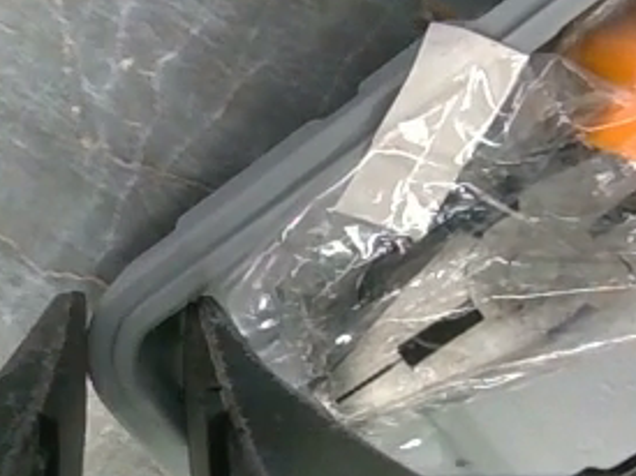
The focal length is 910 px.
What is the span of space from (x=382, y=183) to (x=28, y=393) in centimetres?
5.8

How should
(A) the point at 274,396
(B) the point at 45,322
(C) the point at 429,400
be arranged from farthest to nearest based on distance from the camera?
(C) the point at 429,400
(B) the point at 45,322
(A) the point at 274,396

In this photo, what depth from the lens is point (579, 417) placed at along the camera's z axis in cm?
15.5

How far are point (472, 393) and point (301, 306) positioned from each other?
0.103 ft

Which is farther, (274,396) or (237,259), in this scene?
(237,259)

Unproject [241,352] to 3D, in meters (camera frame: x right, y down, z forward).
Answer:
(-0.010, 0.015, 0.116)

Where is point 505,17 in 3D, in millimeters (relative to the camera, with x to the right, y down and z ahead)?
(25, -30, 129)

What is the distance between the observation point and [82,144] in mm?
149

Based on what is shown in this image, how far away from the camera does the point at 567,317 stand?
0.472ft

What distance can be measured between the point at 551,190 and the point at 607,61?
19mm

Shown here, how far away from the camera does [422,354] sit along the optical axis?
14.4cm

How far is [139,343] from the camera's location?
0.458 ft

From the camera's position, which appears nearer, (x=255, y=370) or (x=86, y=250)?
(x=255, y=370)

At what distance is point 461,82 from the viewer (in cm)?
12.7

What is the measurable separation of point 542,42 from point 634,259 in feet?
0.116

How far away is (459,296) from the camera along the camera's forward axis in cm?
14.0

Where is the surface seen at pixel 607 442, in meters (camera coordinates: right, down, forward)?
(0.046, 0.033, 0.159)

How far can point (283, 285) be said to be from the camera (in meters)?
0.137

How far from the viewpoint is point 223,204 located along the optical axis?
5.45 inches

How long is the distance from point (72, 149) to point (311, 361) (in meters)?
0.053

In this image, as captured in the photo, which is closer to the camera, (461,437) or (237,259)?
(237,259)

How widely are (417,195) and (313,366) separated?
3.2 centimetres

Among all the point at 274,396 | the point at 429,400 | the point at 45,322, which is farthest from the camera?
the point at 429,400
